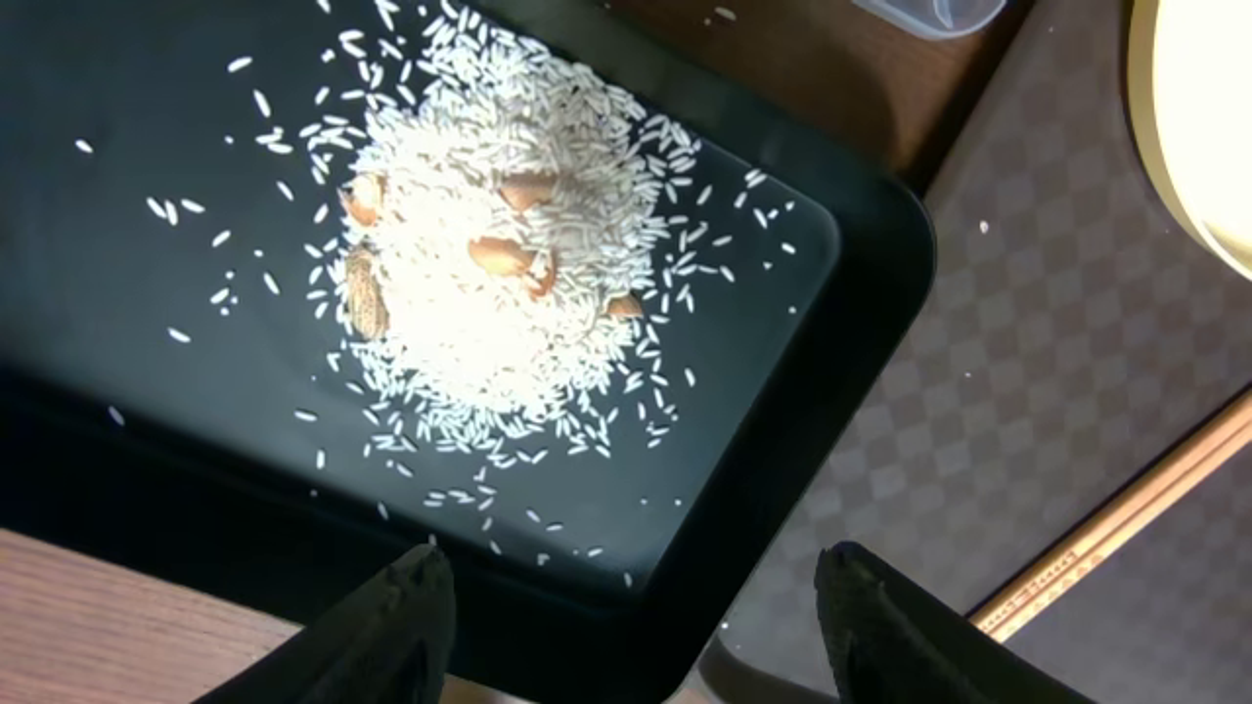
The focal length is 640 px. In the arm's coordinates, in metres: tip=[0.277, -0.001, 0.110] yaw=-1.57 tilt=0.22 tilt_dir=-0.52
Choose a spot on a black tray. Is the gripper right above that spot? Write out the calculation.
Black tray: at (216, 525)
Where the gripper would land: (589, 365)
Offset right in the picture ~ -0.116 m
Offset up in the picture ~ -0.045 m
Picture right, in the arm's axes = (cos(yaw), sin(yaw)) = (cos(-1.57), sin(-1.57)) = (0.001, -1.000)
Picture up, in the arm's axes = (-sin(yaw), cos(yaw)) = (1.000, 0.001)
Move = offset right * picture right + offset up * picture up = -0.116 * (0.001, -1.000) + (-0.045) * (1.000, 0.001) = (-0.045, 0.116) m
Target = tip + move = (0.277, -0.001) + (-0.045, 0.116) = (0.232, 0.115) m
Length of the move = sqrt((-0.045)**2 + 0.116**2) = 0.124 m
Lined up (within 0.02 m)? 0.124 >= 0.02, so no
